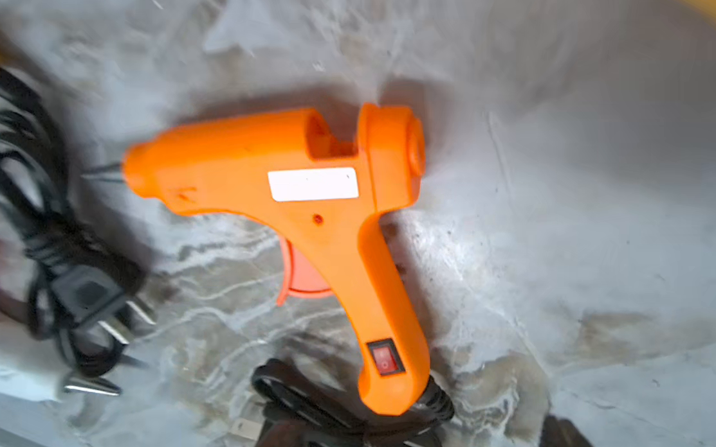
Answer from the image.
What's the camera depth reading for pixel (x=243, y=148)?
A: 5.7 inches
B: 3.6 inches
A
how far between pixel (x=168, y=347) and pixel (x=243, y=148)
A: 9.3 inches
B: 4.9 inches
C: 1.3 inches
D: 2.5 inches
B
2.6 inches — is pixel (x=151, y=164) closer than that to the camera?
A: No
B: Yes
A
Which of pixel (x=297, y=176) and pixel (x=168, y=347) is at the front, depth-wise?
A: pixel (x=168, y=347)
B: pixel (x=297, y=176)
B
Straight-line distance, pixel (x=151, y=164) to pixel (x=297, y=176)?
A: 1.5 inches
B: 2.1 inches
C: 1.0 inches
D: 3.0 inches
B
